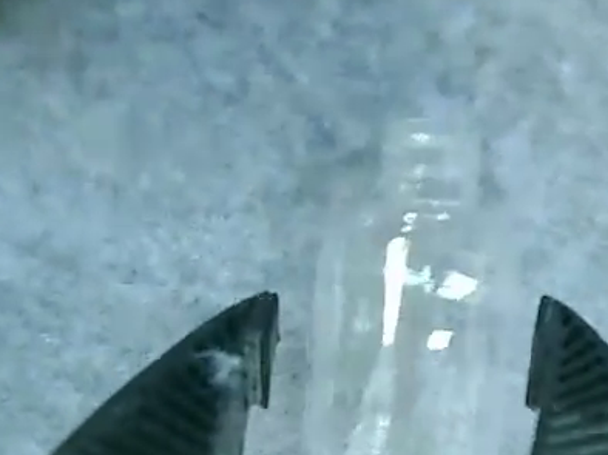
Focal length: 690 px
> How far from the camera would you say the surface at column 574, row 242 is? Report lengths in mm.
153 millimeters.
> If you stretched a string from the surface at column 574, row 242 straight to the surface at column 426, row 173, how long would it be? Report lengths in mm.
38 millimeters.
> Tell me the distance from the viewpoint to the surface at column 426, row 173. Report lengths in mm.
149 millimeters.
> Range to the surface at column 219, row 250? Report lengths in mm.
159 millimeters.
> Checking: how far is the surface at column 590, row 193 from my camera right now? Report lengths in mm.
149 millimeters.
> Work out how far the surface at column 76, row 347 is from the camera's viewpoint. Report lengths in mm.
172 millimeters.
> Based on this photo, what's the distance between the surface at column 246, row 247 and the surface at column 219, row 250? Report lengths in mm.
6 millimeters.
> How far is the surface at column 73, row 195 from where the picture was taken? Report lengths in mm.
156 millimeters.
